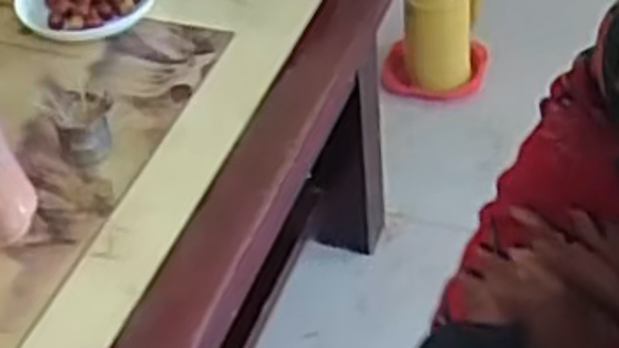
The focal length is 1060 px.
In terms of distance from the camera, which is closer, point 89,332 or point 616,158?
point 616,158

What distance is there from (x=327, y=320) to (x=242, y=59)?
0.515m

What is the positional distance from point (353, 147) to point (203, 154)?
0.500 metres

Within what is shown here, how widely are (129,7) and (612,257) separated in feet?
4.117

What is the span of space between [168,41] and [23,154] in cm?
29.1

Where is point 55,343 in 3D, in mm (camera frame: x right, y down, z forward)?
(-258, 172, 1068)

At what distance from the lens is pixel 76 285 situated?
3.684 feet

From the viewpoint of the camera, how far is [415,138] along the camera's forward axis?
207.6cm

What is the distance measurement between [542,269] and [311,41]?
1108 millimetres

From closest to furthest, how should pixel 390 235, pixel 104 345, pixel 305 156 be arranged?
pixel 104 345
pixel 305 156
pixel 390 235

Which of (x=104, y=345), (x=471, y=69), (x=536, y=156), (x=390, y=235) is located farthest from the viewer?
(x=471, y=69)

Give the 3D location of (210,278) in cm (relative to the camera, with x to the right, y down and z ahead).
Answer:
(-10.9, 11.4, 116.2)

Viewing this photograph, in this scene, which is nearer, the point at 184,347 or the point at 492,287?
the point at 492,287

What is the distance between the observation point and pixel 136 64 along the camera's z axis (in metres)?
1.464

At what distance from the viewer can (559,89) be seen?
43.7 centimetres

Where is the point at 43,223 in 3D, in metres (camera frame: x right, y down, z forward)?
(-0.309, 0.057, 1.215)

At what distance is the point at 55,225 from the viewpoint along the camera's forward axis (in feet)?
4.015

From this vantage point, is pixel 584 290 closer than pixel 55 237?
Yes

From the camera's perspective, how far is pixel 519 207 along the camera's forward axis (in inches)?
16.01

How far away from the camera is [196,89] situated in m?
1.415

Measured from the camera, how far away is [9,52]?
4.967ft

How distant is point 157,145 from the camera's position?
1341 mm

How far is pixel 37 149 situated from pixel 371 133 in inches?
24.82
